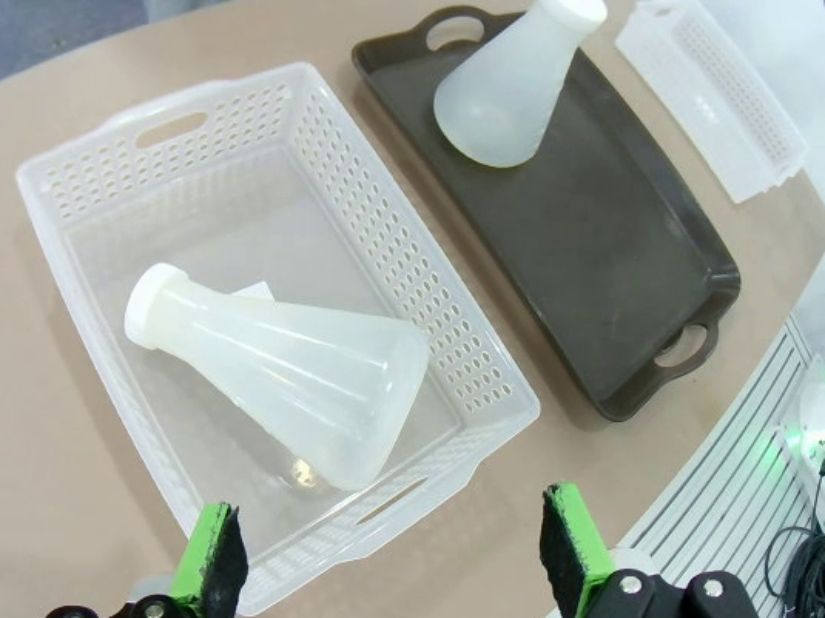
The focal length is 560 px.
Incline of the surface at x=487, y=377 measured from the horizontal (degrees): 84 deg
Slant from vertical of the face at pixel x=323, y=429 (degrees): 53 deg
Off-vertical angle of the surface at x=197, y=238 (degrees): 89 deg
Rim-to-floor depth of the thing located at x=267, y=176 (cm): 7.4 cm
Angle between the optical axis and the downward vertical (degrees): 29 deg
